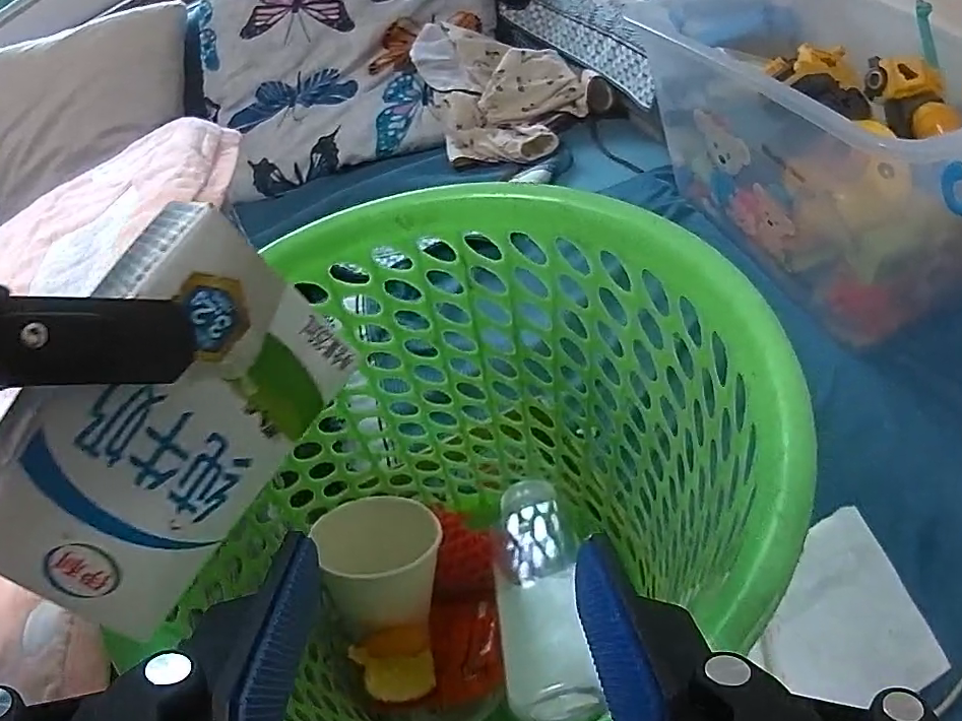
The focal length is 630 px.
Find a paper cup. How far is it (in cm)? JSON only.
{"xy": [376, 547], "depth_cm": 35.2}
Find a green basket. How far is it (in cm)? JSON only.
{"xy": [562, 336], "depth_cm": 32.4}
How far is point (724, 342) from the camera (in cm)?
22.3
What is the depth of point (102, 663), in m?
0.180
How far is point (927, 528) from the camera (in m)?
0.384
